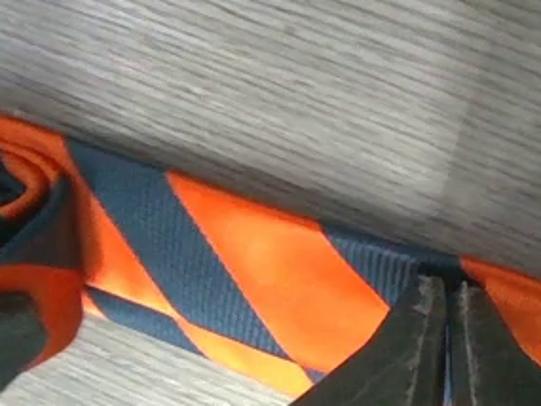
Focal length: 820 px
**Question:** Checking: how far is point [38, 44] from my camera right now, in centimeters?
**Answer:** 16.7

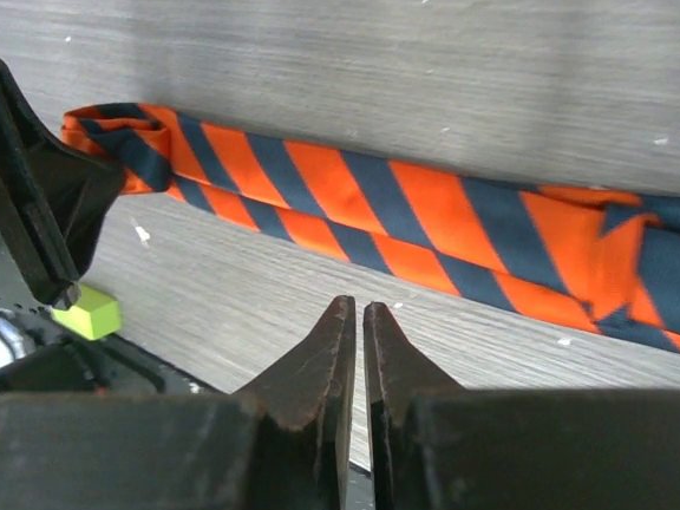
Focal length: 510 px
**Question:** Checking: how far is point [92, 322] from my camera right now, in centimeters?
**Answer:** 38.4

